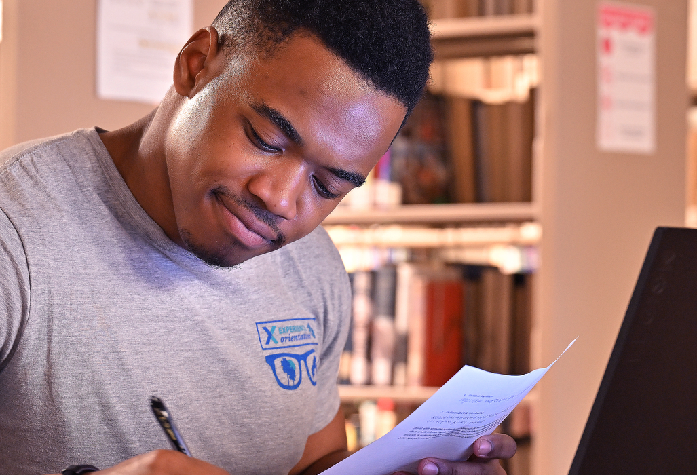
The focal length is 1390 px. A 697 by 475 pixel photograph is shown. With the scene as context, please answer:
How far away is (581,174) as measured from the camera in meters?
3.15

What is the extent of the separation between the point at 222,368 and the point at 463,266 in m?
2.03

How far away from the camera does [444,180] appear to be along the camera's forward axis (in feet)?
11.0

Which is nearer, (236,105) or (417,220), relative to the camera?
(236,105)

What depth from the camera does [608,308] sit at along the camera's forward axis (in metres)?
3.20

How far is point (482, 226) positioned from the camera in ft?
11.8

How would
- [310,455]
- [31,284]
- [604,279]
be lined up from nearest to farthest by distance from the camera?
[31,284] → [310,455] → [604,279]

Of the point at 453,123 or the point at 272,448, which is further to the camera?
the point at 453,123

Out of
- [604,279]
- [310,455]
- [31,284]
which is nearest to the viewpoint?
[31,284]

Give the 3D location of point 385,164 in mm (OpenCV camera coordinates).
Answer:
(89, -174, 3323)

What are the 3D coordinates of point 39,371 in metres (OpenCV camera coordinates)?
(-0.29, 0.13, 1.29)

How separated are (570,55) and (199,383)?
194 cm

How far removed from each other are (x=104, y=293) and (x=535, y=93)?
2.20 metres

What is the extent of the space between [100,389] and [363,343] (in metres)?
2.03

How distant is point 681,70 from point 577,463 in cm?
264

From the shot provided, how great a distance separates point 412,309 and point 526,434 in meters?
0.39

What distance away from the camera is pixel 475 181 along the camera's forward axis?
3.37m

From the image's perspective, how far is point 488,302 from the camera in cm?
333

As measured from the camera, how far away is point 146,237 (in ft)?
4.57

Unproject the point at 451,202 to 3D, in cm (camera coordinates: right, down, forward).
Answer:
(25, -8, 338)

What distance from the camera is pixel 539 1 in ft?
10.3

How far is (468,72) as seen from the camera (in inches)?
137

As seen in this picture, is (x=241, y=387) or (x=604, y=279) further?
(x=604, y=279)
